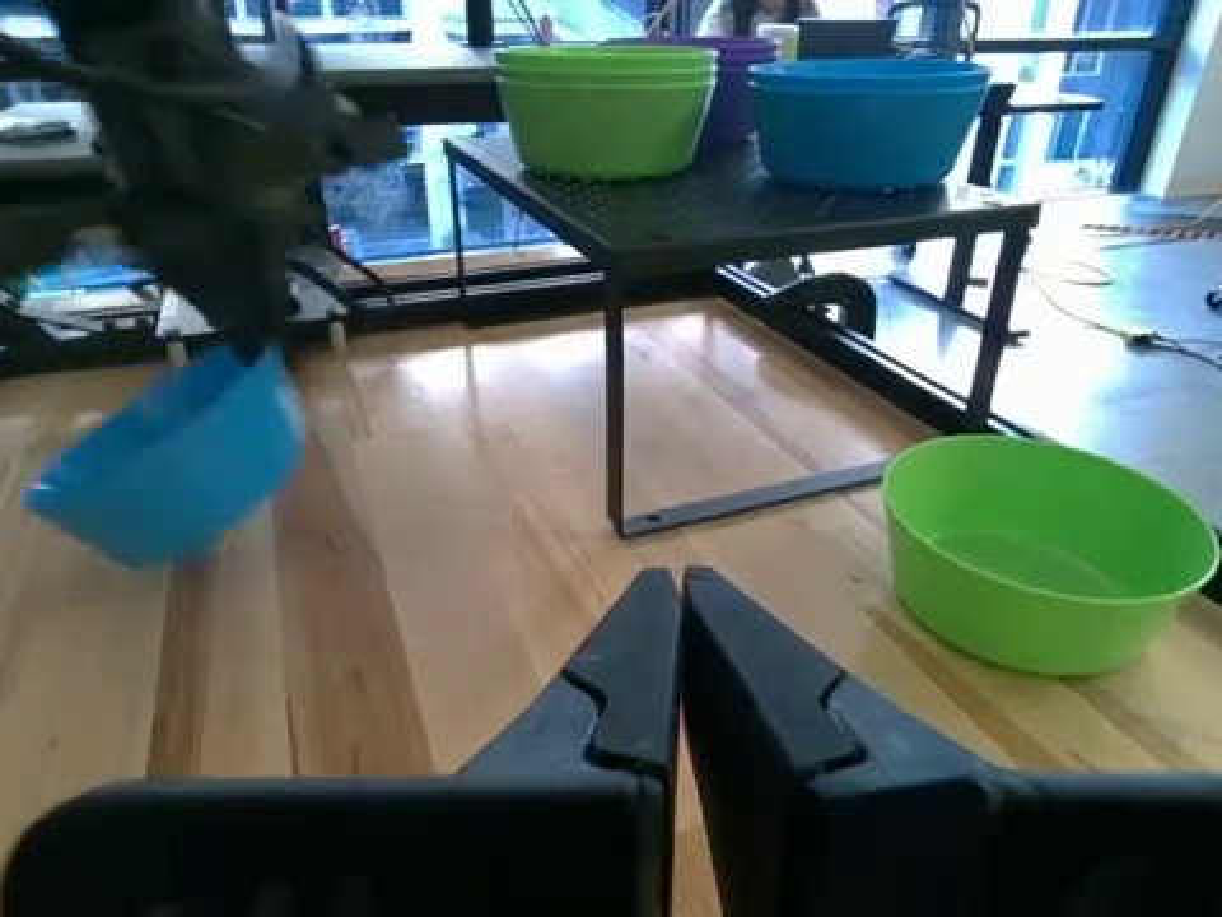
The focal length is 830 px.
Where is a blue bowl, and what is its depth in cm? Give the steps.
Location: (164, 480)
Edge pixels: (83, 542), (292, 384)
Size in the image = sqrt((292 - 83)**2 + (542 - 384)**2) = 262 px
Actual size ~ 10.5 cm
Distance = focal length * actual size / size in the image = 830 * 10.5 / 262 = 33.3 cm
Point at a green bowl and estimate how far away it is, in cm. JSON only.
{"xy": [1052, 551], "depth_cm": 36.8}
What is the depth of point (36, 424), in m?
0.49
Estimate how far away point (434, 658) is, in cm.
31.7
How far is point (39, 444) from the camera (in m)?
0.47
